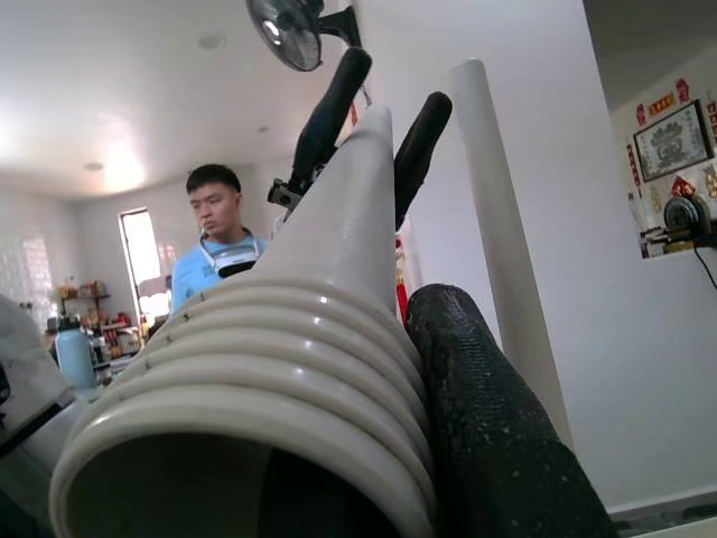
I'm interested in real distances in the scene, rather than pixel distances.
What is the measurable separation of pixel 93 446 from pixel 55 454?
0.296 metres

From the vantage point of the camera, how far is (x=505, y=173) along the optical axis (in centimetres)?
22.9

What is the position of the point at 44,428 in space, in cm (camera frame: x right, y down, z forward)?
(-20.5, 10.8, 29.5)

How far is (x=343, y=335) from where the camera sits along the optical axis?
71 millimetres

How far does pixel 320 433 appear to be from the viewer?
2.42 inches

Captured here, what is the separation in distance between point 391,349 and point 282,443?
21 millimetres

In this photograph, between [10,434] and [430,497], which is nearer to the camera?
[430,497]

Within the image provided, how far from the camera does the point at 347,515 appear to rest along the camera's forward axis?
0.203ft

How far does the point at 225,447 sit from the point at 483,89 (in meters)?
0.211

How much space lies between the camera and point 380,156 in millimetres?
190

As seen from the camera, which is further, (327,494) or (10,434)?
(10,434)

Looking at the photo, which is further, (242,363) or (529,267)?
(529,267)

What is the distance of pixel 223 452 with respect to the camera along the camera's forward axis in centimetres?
9.2

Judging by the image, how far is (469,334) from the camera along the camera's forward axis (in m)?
0.073

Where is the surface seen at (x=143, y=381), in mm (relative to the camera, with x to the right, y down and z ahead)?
(-31, 17, 66)

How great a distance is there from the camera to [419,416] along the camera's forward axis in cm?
6.9

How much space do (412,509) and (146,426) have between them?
0.039m

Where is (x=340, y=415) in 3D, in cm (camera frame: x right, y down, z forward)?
(-0.3, 2.2, 6.5)

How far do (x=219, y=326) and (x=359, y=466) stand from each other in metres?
0.031

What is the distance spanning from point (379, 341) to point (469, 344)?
0.047ft

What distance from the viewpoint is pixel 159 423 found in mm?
61
